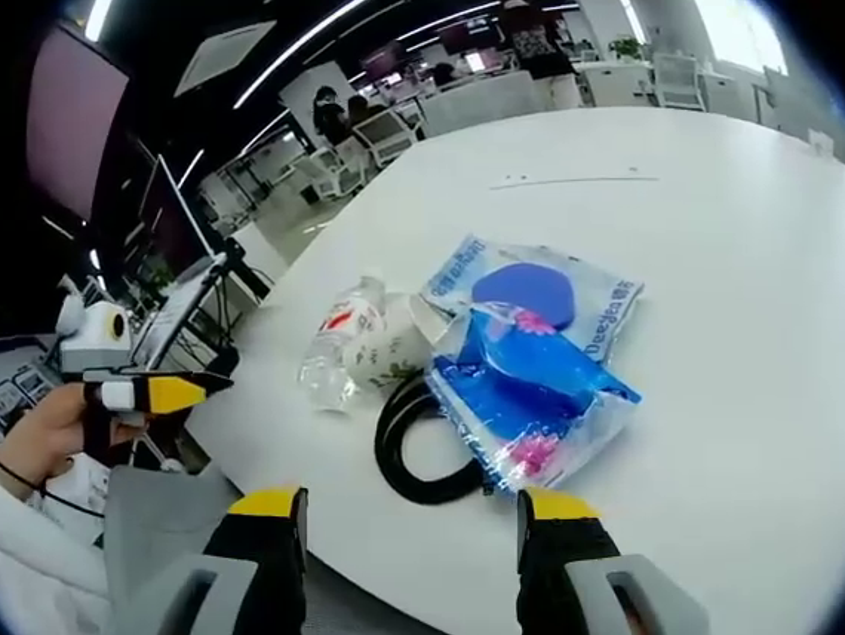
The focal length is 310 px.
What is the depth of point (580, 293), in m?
0.25
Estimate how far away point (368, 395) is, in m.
0.31
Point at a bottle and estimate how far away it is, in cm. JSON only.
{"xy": [356, 313], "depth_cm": 31.8}
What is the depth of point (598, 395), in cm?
13.4
